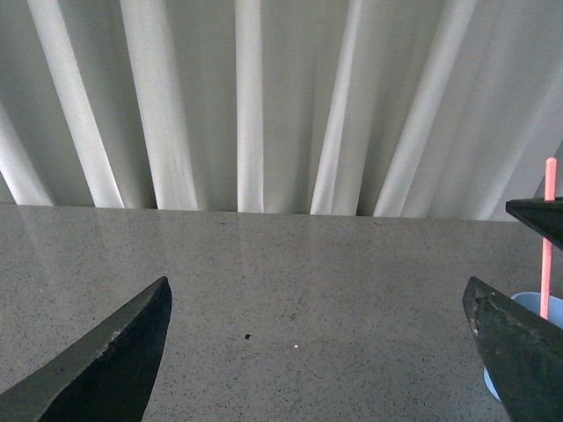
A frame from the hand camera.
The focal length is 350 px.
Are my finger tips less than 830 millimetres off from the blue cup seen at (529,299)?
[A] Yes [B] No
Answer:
A
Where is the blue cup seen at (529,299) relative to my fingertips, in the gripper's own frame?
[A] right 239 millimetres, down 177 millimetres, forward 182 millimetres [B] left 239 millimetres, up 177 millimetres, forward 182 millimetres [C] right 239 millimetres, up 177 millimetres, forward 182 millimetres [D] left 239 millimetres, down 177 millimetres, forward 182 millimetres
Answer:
A
